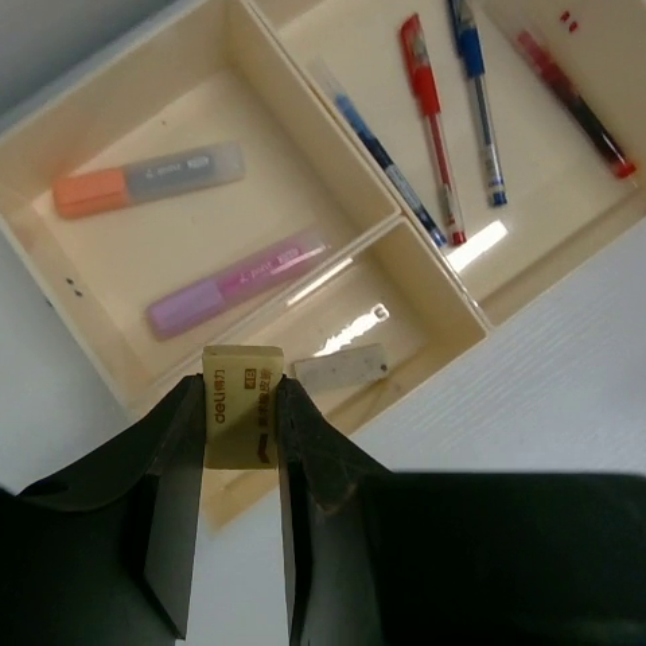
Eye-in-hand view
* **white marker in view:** N
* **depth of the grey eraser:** 315 mm
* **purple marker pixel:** [237, 281]
